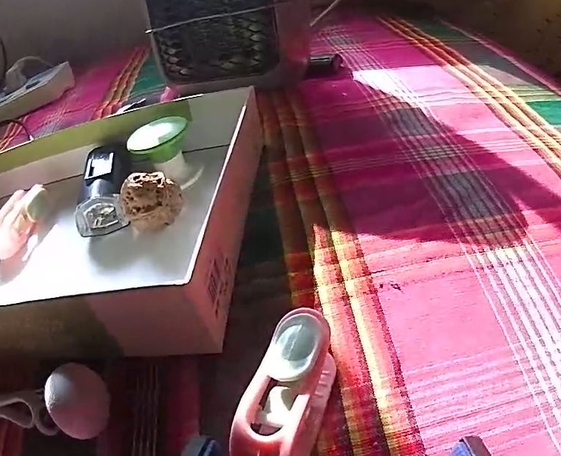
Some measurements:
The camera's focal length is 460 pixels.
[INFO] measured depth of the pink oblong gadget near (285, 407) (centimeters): 11.2
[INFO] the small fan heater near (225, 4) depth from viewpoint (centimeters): 27.7
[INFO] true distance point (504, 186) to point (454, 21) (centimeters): 33.1
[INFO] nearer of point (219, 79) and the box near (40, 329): box near (40, 329)
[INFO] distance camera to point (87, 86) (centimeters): 46.0
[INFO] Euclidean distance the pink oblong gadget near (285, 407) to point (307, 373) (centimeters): 1.1
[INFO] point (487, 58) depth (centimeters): 33.5
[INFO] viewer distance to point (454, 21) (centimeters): 43.9
